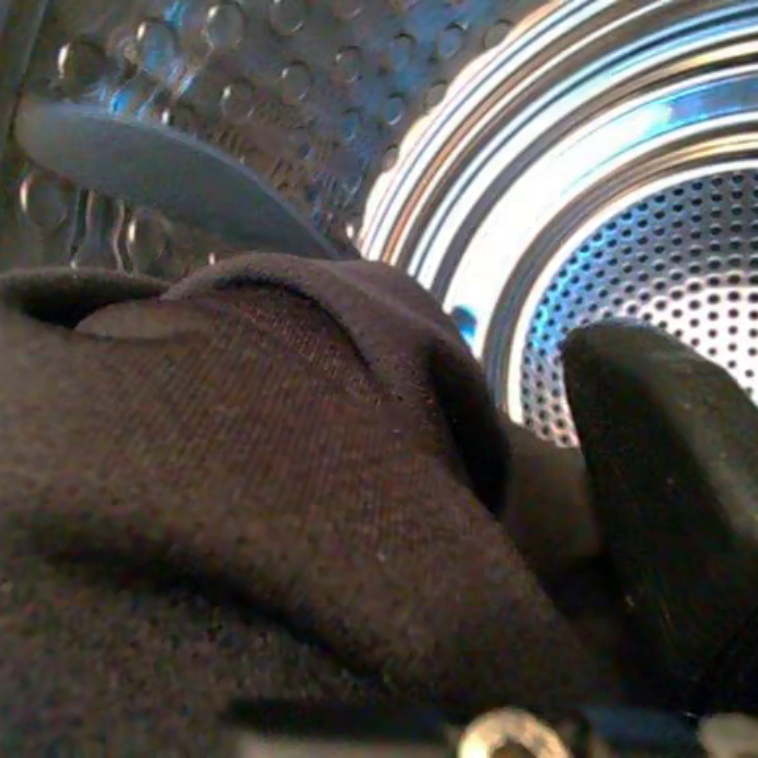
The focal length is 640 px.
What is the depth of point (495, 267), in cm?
52.2
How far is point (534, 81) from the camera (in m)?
0.468
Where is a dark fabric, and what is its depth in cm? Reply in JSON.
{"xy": [212, 490], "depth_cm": 5.7}
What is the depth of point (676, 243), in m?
0.479
